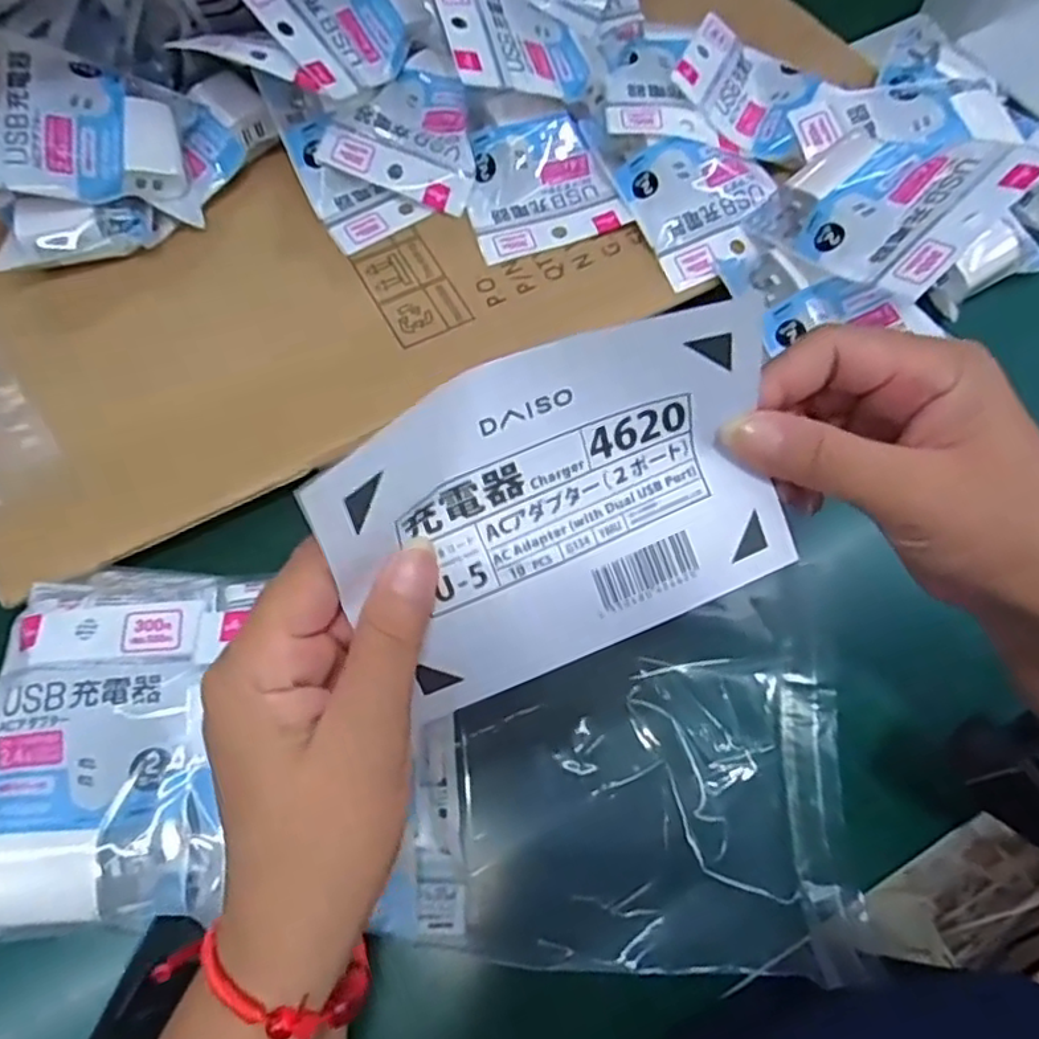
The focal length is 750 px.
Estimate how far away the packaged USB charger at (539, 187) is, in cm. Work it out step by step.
Opposite edges: (467, 213), (610, 175)
Actual size ≈ 9.2 cm
Apparent size = √((610 − 467)² + (213 − 175)²) = 148 px
Depth = focal length × actual size / apparent size = 750 × 9.2 / 148 = 46.6 cm
